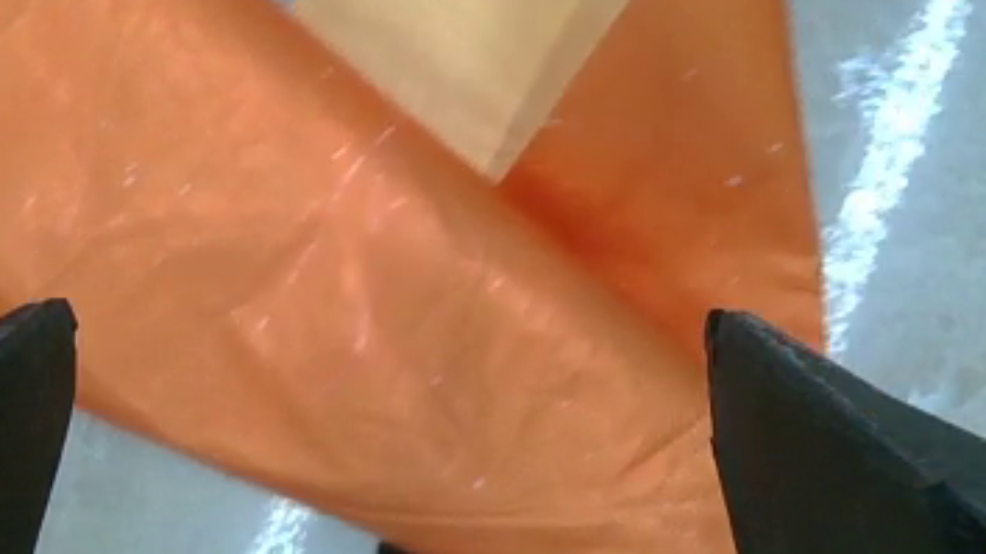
Q: would 30 centimetres of forward travel leave the gripper short of the orange paper at (29,93)
(1) Yes (2) No
A: (2)
Q: Is the orange paper at (29,93) rightward of where the gripper currently is?
(1) No (2) Yes
A: (1)
